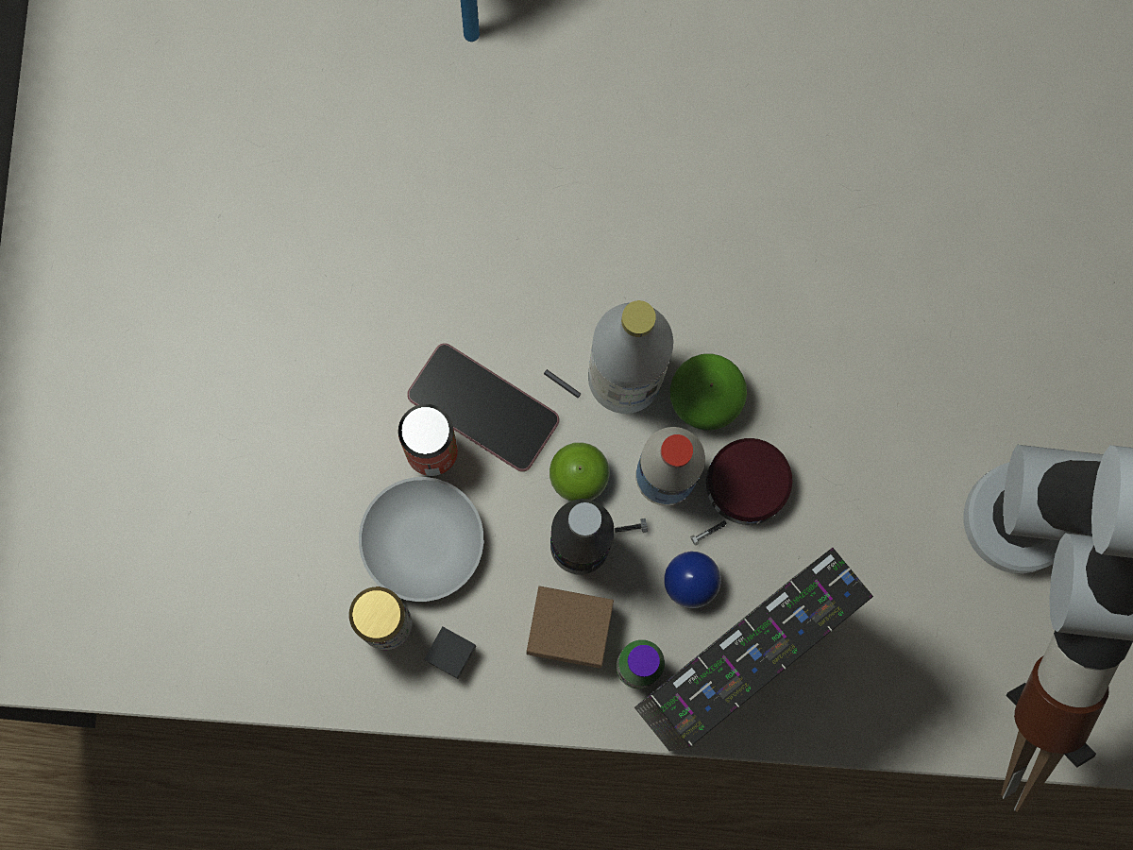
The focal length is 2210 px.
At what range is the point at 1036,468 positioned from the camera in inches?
79.64

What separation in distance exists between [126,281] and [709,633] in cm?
69.7

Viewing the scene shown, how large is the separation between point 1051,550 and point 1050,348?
0.704ft

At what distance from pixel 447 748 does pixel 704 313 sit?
3.023 ft

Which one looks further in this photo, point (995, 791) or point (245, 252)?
point (995, 791)

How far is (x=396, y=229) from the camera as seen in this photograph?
7.510ft

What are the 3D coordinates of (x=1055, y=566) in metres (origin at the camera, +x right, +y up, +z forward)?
(0.424, -0.123, 1.922)

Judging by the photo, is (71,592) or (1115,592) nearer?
(1115,592)

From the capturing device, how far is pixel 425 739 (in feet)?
9.708

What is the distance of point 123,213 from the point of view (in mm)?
2288

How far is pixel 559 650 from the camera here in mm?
2166

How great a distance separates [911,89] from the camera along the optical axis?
2.321m

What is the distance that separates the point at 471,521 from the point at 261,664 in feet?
0.834

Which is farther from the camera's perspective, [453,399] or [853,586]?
[453,399]

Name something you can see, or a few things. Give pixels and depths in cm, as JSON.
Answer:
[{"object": "bottle", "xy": [669, 466], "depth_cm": 208.3}]

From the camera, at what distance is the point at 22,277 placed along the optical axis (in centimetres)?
227.6

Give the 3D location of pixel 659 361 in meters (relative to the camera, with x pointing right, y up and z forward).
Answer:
(0.087, 0.060, 2.068)

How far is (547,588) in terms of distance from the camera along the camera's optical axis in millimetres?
2175
